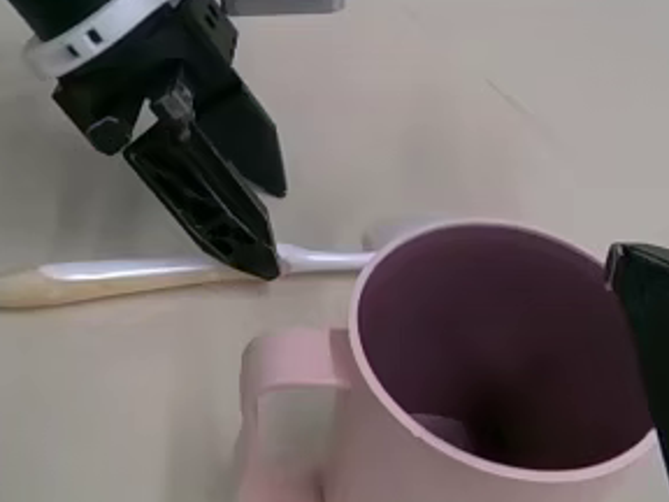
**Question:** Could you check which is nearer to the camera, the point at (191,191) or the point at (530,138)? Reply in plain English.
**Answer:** The point at (191,191) is closest.

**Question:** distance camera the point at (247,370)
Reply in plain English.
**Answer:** Roughly 9 in.

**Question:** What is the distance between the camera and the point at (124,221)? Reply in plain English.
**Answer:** Somewhere near 14 in.

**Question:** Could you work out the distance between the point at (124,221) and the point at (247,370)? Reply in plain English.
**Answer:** Best guess: 6 in.

